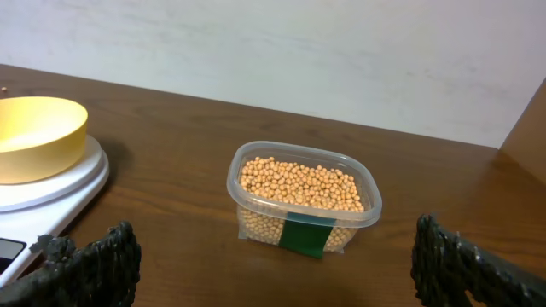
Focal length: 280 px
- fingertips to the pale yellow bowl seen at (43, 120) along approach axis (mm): 230
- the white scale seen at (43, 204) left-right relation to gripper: left
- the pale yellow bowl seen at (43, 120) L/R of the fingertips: left
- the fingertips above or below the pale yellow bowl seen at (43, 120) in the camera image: below
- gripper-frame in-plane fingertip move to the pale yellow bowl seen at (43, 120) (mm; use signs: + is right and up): -264, -27
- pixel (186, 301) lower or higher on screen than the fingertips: lower
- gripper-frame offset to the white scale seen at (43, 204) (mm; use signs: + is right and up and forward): -225, -88, 151
